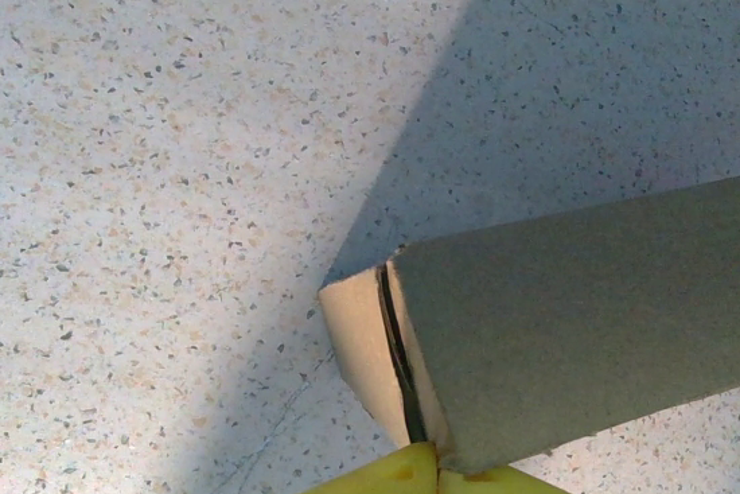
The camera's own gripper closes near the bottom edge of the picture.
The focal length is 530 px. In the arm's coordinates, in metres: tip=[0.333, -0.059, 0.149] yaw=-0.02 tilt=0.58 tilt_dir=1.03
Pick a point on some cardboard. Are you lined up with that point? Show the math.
Cardboard: at (506, 342)
Where the gripper would land: (355, 388)
Error right in the picture ~ 0.008 m
Error up in the picture ~ 0.025 m
Picture right, in the arm's axes = (cos(yaw), sin(yaw)) = (cos(-0.02), sin(-0.02)) = (1.000, -0.020)
Picture up, in the arm's axes = (-sin(yaw), cos(yaw)) = (0.020, 1.000)
Move = error right * picture right + error up * picture up = 0.008 * (1.000, -0.020) + 0.025 * (0.020, 1.000) = (0.009, 0.025) m
Target = tip + move = (0.333, -0.059) + (0.009, 0.025) = (0.342, -0.034) m
Distance to move = sqrt(0.009**2 + 0.025**2) = 0.027 m
Lined up (within 0.02 m)? 0.027 >= 0.02, so no
